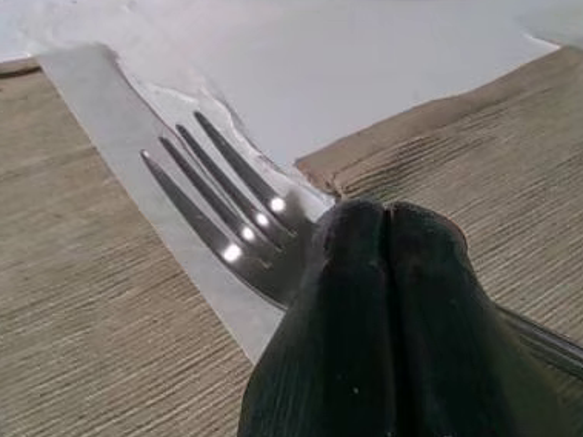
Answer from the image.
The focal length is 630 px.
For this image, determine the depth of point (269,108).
About 199 mm

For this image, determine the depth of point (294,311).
About 78 mm

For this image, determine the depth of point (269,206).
About 166 mm

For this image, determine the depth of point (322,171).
About 174 mm

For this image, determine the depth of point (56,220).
About 161 mm

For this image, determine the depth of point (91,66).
About 216 mm

